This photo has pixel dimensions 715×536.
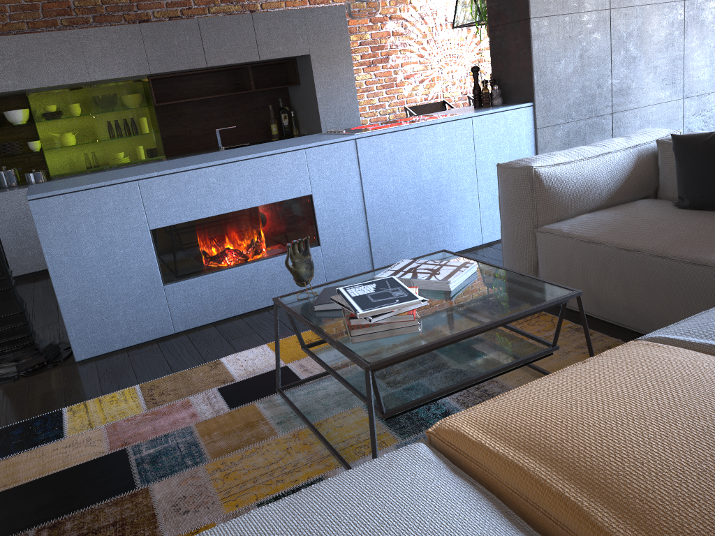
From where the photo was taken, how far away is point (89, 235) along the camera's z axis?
116 inches

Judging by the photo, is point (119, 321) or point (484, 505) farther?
point (119, 321)

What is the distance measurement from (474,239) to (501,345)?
1915 millimetres

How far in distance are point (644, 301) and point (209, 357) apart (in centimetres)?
189

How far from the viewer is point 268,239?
3363 mm

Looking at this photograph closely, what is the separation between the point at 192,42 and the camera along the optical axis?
513cm

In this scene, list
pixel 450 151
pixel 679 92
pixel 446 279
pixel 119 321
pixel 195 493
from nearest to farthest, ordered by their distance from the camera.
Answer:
pixel 195 493 < pixel 446 279 < pixel 119 321 < pixel 450 151 < pixel 679 92

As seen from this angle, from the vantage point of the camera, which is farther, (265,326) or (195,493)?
(265,326)

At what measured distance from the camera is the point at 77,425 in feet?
7.89

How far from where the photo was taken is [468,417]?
141 centimetres

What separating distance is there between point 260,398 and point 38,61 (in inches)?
145

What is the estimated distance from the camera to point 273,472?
6.31ft

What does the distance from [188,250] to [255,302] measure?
1.51 ft

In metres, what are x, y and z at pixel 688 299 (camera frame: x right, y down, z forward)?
(1.19, 0.10, 2.22)

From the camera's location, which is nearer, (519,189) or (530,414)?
(530,414)

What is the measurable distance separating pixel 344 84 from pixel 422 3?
172 centimetres

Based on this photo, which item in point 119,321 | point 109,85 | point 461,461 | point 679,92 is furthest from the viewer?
point 109,85

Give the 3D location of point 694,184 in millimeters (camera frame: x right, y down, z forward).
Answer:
(1442, -374, 2651)

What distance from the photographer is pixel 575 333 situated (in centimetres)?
256

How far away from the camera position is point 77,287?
9.73 feet

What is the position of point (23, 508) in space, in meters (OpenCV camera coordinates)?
(-1.04, 0.74, 1.93)

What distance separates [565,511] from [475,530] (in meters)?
0.16

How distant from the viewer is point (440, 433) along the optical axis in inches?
54.2
